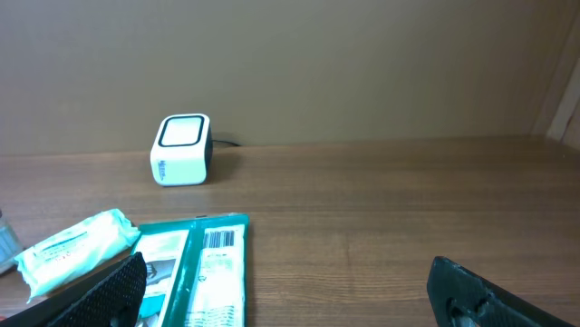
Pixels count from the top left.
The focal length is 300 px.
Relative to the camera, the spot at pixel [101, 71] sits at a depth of 22 inches.
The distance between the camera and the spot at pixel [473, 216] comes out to 15 inches.
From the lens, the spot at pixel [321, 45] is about 21 inches away.
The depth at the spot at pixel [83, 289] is 3 inches.
